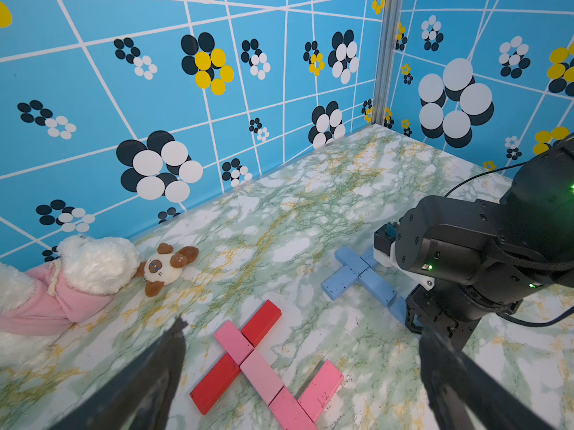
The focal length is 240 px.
- Is the fluffy white plush toy at pixel column 17, row 308 positioned to the left or right of the gripper in this frame? Reply in plain English.
- Relative to the gripper, the fluffy white plush toy at pixel column 17, row 308 is on the left.
- Is the light blue block at pixel column 380, row 288 positioned to the left or right of the gripper in this frame? Reply in plain English.
- Relative to the gripper, the light blue block at pixel column 380, row 288 is on the right.
- Is the pink foot block at pixel column 325, row 384 positioned to the left or right of the gripper in this frame? Reply in plain English.
- Relative to the gripper, the pink foot block at pixel column 325, row 384 is on the right.
- What's the remaining forward stroke to the pink foot block at pixel column 325, row 384? Reply in plain English.
- Measured along the approach axis, the fingertips are short of the pink foot block at pixel column 325, row 384 by 118 millimeters.
